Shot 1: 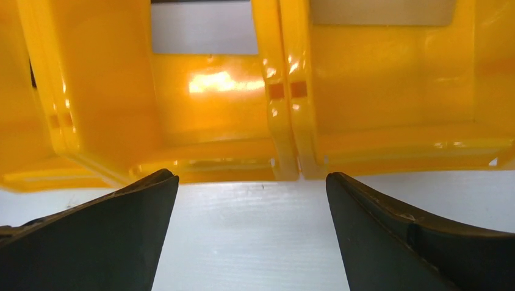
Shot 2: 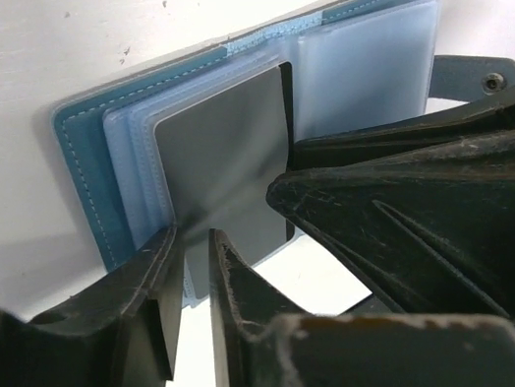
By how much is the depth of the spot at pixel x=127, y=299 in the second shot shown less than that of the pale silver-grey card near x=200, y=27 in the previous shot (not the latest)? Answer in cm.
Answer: 11.2
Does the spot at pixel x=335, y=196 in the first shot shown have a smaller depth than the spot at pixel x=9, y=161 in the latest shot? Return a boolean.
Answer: false
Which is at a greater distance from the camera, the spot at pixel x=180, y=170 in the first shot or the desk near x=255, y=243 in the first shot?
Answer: desk near x=255, y=243 in the first shot
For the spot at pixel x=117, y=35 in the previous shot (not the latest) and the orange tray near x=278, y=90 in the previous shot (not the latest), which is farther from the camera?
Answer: spot at pixel x=117, y=35 in the previous shot (not the latest)
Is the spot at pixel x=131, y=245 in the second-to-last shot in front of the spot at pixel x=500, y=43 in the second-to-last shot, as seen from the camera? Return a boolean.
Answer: true
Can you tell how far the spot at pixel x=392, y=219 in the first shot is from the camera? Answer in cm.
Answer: 8.1
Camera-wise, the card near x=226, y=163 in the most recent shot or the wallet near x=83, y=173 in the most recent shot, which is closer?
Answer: wallet
